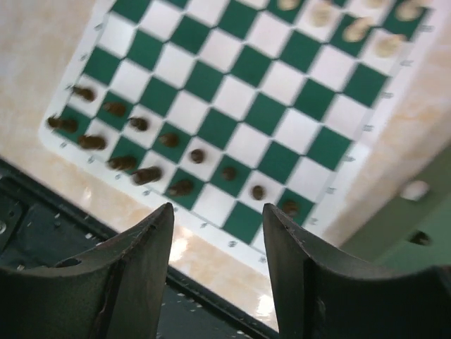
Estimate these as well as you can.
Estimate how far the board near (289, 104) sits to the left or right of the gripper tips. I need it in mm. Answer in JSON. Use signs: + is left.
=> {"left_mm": -71}
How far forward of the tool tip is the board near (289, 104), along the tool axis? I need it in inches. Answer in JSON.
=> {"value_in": 6.2}
